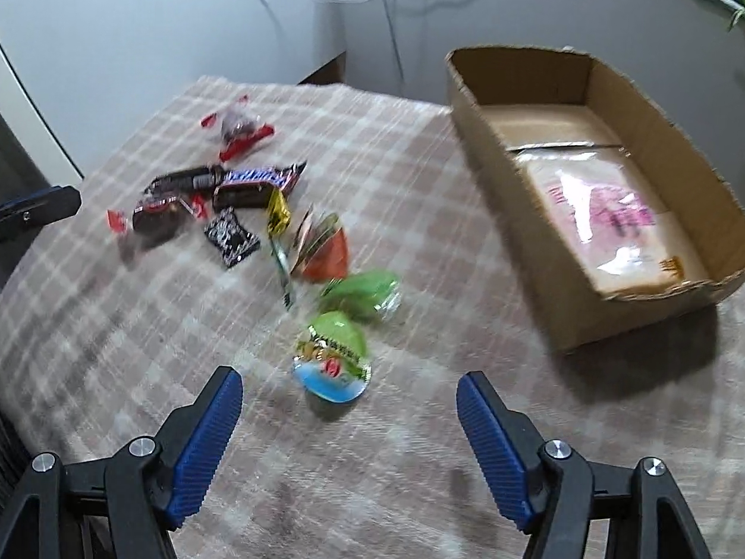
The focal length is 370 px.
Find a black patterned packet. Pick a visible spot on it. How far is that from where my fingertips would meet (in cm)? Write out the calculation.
Where the fingertips would meet: at (349, 380), depth ≈ 12.9 cm
Black patterned packet: at (231, 239), depth ≈ 24.7 cm
Ahead = object depth - fingertip depth = 24.7 - 12.9 = 11.8 cm
Right of the fingertips ≈ -8.1 cm
Down from the fingertips ≈ -6.4 cm
Total distance = √(ahead² + right² + down²) = √(11.8² + (-8.1)² + (-6.4)²) = 15.7 cm
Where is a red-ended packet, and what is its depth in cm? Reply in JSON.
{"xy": [241, 132], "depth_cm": 29.9}
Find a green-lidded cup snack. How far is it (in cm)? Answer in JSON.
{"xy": [336, 361], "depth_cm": 17.2}
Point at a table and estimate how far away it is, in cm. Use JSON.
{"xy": [404, 498], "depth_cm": 14.6}
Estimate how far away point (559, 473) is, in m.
0.061
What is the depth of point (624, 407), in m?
0.147
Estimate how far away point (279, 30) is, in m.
0.542
